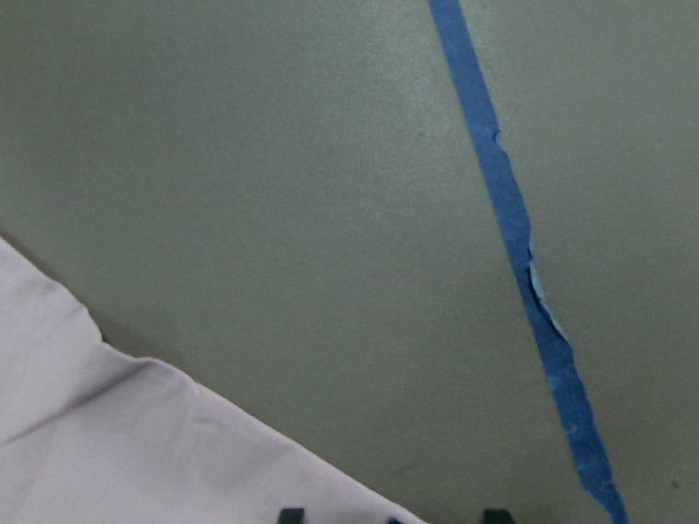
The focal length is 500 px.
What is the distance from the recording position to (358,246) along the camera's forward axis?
0.557 feet

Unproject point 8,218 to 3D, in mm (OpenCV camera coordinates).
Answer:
(-126, -15, 186)

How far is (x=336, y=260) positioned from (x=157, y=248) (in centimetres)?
6.4

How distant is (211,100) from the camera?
182 mm

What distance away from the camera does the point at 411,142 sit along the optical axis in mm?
172

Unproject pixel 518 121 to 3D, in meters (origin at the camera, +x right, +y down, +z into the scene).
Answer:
(0.056, -0.046, 0.169)

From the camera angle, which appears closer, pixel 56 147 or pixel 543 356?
pixel 543 356

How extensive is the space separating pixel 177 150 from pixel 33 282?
0.07 metres

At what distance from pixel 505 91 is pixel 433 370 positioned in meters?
0.10

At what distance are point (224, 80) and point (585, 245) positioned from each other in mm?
137

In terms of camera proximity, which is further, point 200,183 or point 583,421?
point 200,183

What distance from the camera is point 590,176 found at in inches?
6.46

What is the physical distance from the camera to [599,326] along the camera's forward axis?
158 millimetres

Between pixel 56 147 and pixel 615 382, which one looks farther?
pixel 56 147

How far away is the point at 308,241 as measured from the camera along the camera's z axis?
0.17 metres

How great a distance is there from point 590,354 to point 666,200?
55 millimetres

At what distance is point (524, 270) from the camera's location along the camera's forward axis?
16.3cm

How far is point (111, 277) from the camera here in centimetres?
17.8

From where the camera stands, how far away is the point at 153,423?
0.557 ft

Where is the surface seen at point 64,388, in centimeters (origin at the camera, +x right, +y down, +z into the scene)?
(-9.8, 4.4, 17.3)
